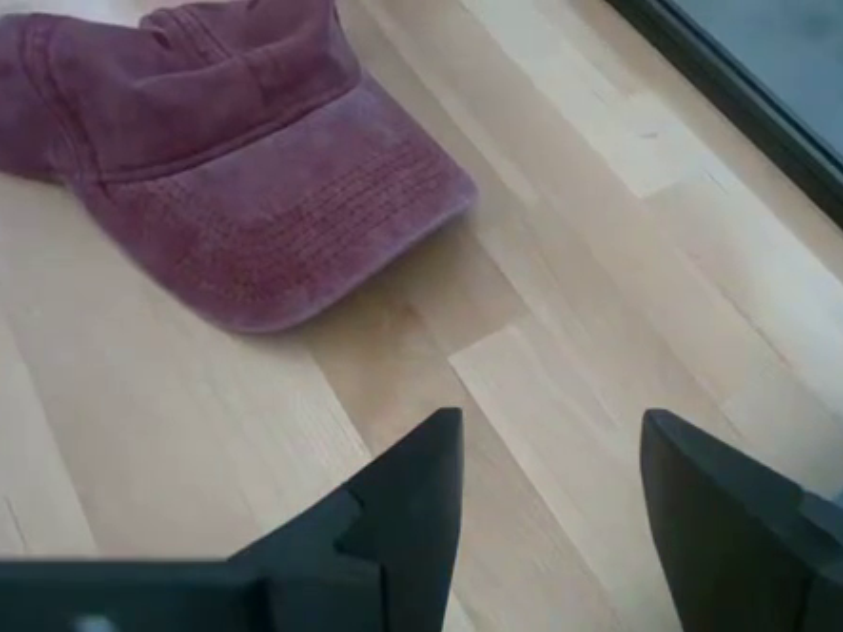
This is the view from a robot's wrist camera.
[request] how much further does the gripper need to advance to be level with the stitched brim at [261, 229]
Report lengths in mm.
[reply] 139 millimeters
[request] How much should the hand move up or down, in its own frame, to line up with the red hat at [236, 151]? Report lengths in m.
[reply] Up 0.04 meters
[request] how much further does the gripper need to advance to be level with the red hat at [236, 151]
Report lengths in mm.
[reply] 155 millimeters
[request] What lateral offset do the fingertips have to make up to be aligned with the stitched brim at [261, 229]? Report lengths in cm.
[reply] Left 10 centimeters
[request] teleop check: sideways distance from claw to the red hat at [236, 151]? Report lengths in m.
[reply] Left 0.11 meters
